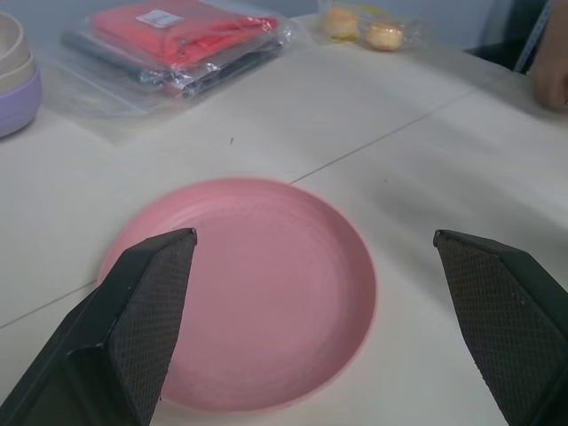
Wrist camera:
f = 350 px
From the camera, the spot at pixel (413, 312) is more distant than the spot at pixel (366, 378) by 0.038 m.
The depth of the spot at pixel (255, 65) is 0.546 m.
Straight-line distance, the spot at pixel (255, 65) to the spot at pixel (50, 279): 0.421 m.
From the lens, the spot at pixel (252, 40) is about 0.517 m away.
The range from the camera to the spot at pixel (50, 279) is 0.263 m.
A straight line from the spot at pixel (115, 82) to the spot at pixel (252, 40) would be 0.203 m long.
